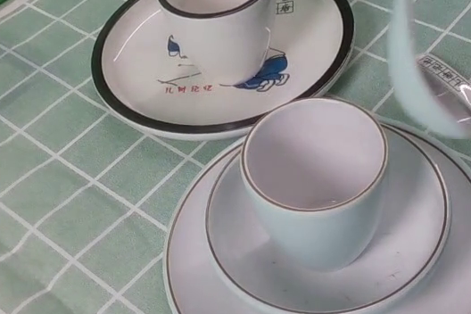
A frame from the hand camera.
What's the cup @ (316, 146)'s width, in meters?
0.067
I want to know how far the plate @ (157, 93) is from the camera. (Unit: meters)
0.561
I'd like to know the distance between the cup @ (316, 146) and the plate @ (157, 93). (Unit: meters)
0.179
